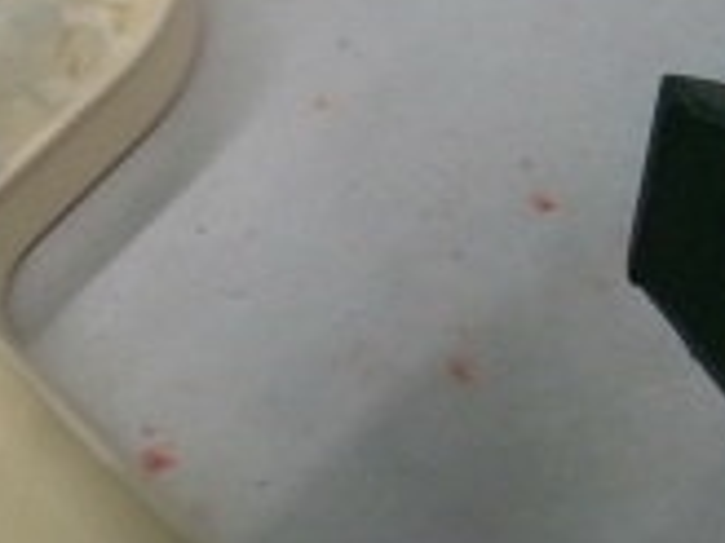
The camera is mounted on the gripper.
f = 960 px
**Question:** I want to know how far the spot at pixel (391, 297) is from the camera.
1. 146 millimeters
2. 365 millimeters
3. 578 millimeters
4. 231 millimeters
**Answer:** 1

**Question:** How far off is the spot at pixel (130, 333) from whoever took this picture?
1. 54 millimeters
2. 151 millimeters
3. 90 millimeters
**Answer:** 2

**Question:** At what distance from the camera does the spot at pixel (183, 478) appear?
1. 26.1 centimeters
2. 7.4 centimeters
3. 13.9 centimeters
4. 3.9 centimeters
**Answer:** 3

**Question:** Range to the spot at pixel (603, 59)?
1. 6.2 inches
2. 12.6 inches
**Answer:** 1

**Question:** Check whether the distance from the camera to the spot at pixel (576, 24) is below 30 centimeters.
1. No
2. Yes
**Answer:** 2

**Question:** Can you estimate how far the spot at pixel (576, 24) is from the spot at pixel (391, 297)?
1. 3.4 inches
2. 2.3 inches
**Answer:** 2

